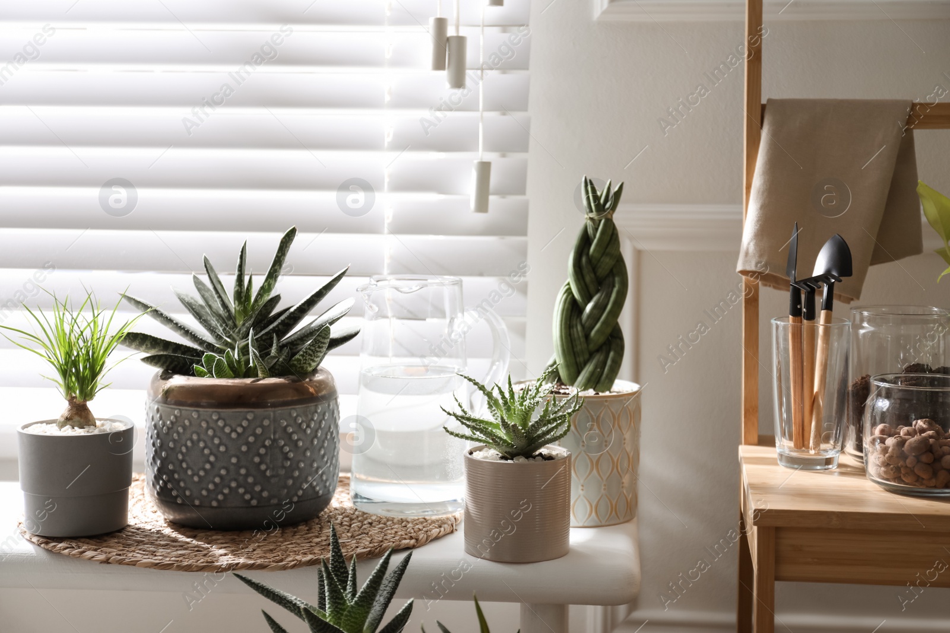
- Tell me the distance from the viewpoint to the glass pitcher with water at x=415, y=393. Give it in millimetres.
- 1064 millimetres
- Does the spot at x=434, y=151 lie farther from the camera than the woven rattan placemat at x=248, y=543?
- yes
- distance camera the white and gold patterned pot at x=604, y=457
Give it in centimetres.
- 106.9 centimetres
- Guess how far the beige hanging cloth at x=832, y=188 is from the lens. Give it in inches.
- 41.5 inches
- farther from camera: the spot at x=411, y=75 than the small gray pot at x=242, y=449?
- yes
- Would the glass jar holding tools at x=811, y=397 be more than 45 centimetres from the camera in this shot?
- yes
